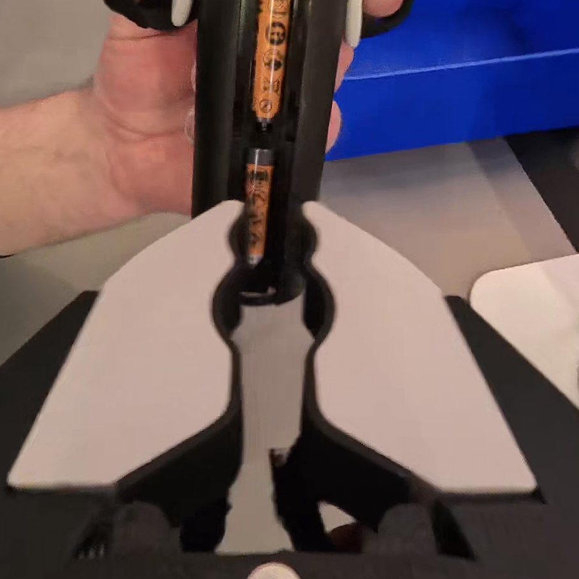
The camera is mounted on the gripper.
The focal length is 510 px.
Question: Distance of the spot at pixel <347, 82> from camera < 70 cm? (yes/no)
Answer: yes

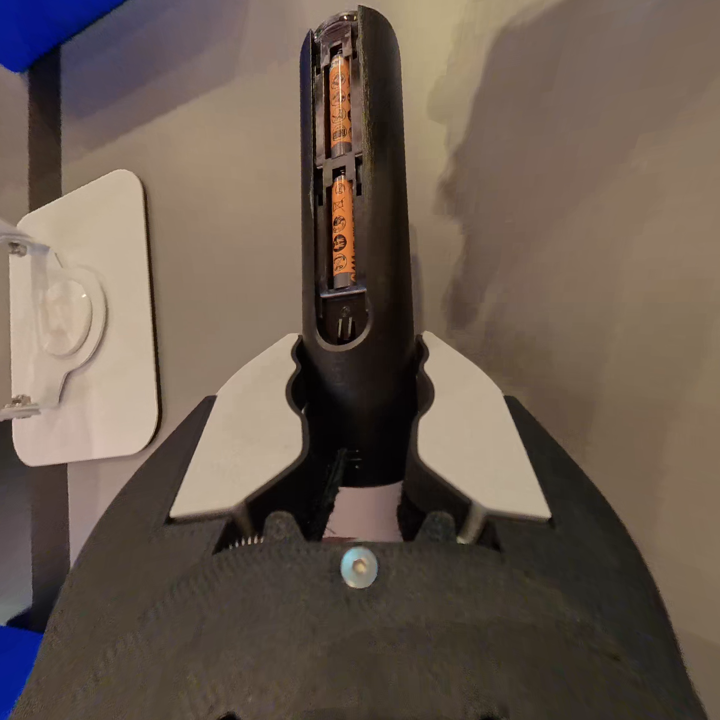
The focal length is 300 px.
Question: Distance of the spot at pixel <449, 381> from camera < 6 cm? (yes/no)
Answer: no

